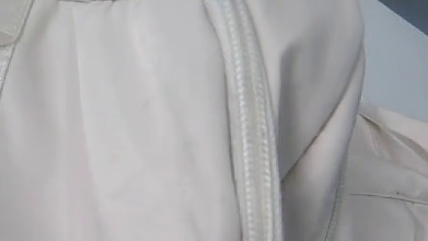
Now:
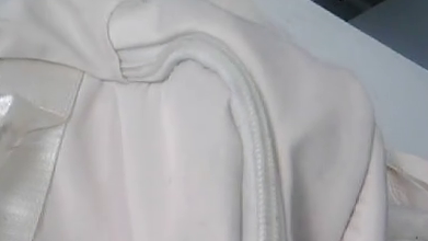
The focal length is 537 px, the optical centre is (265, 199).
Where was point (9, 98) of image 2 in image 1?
out of view
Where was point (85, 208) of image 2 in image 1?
[36, 140]
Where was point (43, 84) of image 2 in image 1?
out of view
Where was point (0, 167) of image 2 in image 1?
out of view
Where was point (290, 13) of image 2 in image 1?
out of view
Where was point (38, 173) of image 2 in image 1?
out of view
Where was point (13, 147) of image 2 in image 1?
out of view
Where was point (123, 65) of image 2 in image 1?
out of view
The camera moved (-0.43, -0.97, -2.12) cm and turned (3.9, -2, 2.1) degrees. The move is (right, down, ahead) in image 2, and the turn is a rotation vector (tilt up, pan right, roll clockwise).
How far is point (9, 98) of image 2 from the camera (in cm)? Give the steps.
Match in image 1: out of view, so can't triangulate
Depth ≈ 24.8 cm
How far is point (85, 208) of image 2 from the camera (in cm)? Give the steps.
Match in image 1: (36, 140)
Lens distortion: small
Without the rotation = (36, 140) rotated by (-3.9, 2, -2.1) degrees = (58, 185)
Shift in x = 58 − 85 = -27 px
Pixels from centre = 58 − 265 = -207 px
Depth = (focal length × move right − pixels from centre × move ahead) ÷ shift = (537 × (-0.43) − (-207) × (-2.12)) ÷ (-27) = (-230.91 − 438.84) ÷ (-27) = -669.75 ÷ (-27) = 24.8 cm
